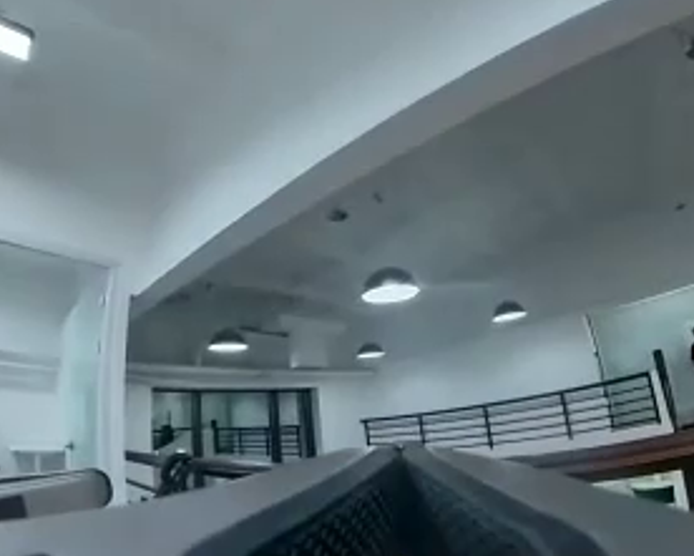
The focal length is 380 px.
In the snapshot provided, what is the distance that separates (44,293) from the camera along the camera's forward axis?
2.901 metres

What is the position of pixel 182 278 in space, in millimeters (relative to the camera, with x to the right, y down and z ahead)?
(-1142, 5, 2575)

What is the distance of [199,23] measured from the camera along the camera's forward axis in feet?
7.959

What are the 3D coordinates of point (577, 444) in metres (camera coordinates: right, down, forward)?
(4.239, 3.196, 6.060)

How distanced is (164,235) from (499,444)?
7109 millimetres

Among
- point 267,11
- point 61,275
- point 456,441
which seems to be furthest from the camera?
point 456,441

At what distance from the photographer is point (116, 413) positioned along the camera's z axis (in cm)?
252.5

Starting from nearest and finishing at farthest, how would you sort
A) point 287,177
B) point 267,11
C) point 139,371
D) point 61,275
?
point 287,177, point 267,11, point 61,275, point 139,371

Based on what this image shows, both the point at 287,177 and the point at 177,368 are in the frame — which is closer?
the point at 287,177

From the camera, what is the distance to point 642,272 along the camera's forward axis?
5316 mm

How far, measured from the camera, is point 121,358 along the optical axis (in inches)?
104.57

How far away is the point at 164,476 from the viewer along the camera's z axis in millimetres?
1744

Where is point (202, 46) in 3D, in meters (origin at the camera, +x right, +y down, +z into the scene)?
(-1.152, -1.754, 2.600)

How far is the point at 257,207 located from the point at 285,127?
0.435 m

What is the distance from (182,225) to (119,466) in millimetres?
1780

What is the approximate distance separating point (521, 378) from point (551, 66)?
279.84 inches

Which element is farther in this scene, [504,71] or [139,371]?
[139,371]

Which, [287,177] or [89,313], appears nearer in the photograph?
[287,177]

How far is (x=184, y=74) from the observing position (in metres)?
2.815

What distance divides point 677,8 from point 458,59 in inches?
29.75

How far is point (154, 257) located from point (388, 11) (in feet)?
7.570

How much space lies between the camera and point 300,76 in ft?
6.226

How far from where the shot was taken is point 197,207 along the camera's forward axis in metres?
2.388
